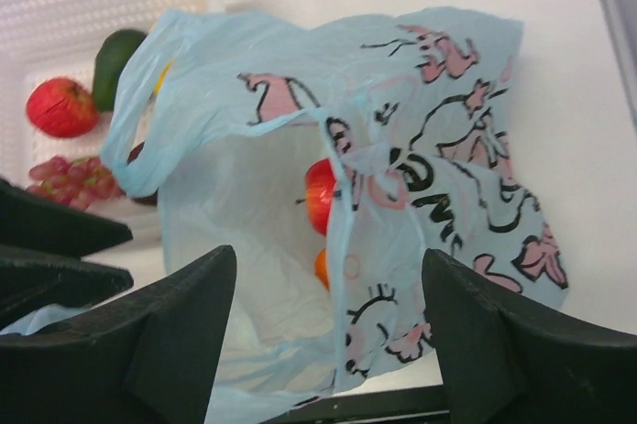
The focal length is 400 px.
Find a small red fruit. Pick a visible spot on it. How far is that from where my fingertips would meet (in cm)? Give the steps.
Where the fingertips would meet: pixel (327, 252), depth ~ 14.9 cm
Small red fruit: pixel (61, 110), depth ~ 42.2 cm
Forward = object depth - fingertip depth = 42.2 - 14.9 = 27.3 cm
Right of the fingertips ~ -29.0 cm
Down from the fingertips ~ -11.8 cm
Distance = sqrt(forward**2 + right**2 + down**2) = sqrt(27.3**2 + (-29.0)**2 + (-11.8)**2) = 41.5 cm
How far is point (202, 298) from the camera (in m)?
0.108
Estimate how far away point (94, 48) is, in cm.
47.9
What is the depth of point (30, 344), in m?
0.048
